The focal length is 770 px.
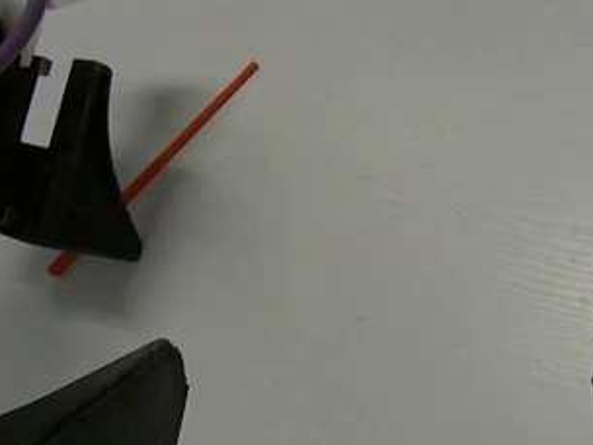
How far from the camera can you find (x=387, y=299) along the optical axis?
1.247 feet

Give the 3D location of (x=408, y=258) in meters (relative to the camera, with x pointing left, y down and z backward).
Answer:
(-0.057, 0.018, -0.383)

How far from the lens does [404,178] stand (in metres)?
0.40

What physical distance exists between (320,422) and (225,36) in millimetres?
270

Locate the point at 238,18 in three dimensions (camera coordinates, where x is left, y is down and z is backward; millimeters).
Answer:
(35, -132, -520)

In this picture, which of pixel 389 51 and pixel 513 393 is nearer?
pixel 513 393

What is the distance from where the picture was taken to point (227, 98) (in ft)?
1.63

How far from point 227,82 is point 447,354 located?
24.1 centimetres

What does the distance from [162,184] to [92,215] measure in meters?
0.06

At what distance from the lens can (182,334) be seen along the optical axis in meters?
0.44

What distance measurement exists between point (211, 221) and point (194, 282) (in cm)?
3.8

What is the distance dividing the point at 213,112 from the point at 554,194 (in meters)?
0.23

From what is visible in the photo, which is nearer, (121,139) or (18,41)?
(18,41)

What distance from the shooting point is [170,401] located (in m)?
0.14

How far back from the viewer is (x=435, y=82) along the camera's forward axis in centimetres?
41.5

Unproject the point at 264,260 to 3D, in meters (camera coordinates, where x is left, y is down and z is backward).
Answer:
(0.017, 0.021, -0.432)

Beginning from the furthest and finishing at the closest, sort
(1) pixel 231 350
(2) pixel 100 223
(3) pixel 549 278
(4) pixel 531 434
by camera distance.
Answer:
(2) pixel 100 223
(1) pixel 231 350
(3) pixel 549 278
(4) pixel 531 434

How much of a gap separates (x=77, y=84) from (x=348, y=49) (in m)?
0.15

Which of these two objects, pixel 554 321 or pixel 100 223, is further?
pixel 100 223

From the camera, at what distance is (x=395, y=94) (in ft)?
1.40

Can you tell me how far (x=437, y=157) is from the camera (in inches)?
15.61

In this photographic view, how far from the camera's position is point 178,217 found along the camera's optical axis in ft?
1.58

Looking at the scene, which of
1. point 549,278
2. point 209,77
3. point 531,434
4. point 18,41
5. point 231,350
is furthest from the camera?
point 209,77
